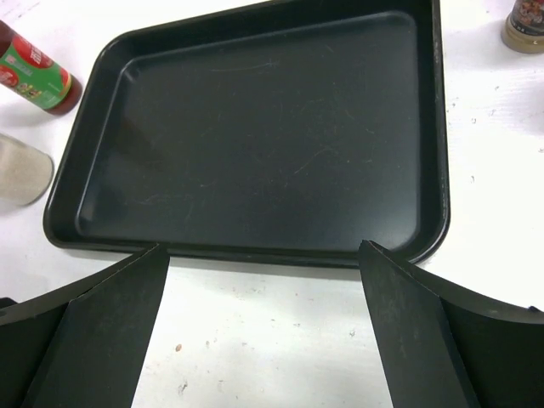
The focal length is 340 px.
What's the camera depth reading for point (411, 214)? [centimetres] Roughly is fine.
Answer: 23 cm
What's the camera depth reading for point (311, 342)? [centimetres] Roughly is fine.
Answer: 22 cm
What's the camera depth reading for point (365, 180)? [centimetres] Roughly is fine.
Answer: 24 cm
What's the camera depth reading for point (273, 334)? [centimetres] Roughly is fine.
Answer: 23 cm
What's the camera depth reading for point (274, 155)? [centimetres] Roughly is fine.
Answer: 28 cm
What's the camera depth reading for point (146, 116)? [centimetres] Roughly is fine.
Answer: 34 cm
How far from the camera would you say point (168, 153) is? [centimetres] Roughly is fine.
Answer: 32 cm
